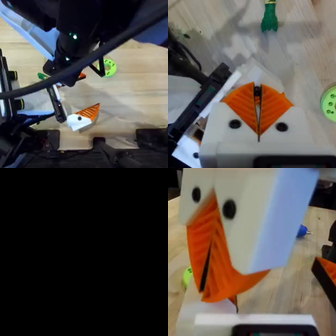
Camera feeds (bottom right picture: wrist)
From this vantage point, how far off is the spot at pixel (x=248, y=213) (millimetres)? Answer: Estimated at 91 millimetres.
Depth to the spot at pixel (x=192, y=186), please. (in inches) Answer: Close to 5.2 inches.
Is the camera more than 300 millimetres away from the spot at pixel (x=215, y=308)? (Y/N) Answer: N.
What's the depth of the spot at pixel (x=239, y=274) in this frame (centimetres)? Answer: I'd say 11.2 centimetres.
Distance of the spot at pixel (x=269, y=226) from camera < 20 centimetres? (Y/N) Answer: Y.
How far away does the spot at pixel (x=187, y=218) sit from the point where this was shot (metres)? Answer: 0.144 metres or so.
